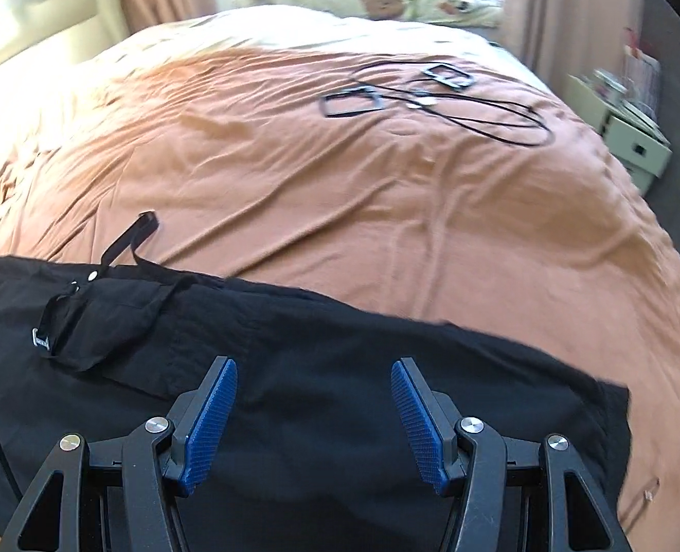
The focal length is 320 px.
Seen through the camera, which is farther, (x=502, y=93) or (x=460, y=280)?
(x=502, y=93)

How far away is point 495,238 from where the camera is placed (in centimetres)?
28.6

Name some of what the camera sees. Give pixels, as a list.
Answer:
- nightstand (631, 136)

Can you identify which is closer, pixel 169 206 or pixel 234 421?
pixel 234 421

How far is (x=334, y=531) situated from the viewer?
144 millimetres

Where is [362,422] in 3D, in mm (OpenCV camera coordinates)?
(15, 88, 184)

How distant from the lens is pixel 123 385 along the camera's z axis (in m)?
0.196

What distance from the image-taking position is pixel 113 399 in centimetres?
18.9

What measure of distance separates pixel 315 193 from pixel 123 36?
1.521 metres

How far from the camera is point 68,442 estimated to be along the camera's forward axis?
5.4 cm

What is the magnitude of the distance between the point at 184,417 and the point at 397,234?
253mm

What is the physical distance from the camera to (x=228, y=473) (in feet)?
0.540

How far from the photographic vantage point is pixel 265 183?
0.340 meters

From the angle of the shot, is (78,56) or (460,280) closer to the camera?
(460,280)

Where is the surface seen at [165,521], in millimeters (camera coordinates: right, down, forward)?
(-31, 46, 42)

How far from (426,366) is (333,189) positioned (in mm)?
207

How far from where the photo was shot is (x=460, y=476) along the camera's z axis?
64mm

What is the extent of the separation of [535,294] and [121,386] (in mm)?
348
